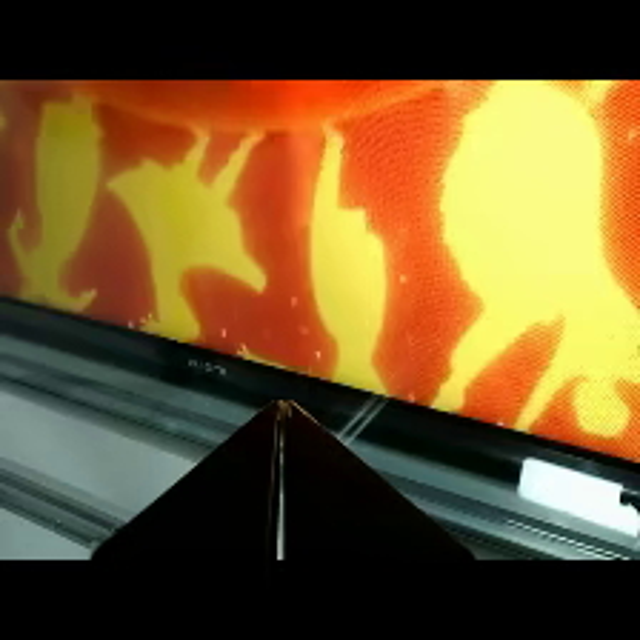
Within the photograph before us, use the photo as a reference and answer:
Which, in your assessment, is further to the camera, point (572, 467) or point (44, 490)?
point (44, 490)

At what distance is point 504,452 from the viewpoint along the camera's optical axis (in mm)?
309

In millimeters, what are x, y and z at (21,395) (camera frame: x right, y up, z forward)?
(-193, -31, 495)

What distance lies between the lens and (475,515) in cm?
32.7

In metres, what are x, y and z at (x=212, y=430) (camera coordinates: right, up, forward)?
(-0.040, -0.047, 0.403)

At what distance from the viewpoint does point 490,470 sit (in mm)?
316

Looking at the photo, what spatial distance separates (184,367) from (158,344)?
22 millimetres

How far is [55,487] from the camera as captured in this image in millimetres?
509

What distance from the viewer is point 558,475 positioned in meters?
0.299

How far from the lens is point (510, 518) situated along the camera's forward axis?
317 millimetres

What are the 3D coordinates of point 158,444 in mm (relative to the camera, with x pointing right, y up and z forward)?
(-79, -59, 433)

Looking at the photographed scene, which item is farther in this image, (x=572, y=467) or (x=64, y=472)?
(x=64, y=472)

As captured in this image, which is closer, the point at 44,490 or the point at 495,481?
the point at 495,481

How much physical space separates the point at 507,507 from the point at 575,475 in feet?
0.122

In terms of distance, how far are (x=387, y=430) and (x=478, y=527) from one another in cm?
6.5

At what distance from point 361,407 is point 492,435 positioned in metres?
0.067

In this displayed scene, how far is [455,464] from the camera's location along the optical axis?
1.064 feet

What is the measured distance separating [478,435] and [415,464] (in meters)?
0.038

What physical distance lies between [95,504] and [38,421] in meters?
0.076

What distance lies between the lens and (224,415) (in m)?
0.394

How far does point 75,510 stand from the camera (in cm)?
50.5
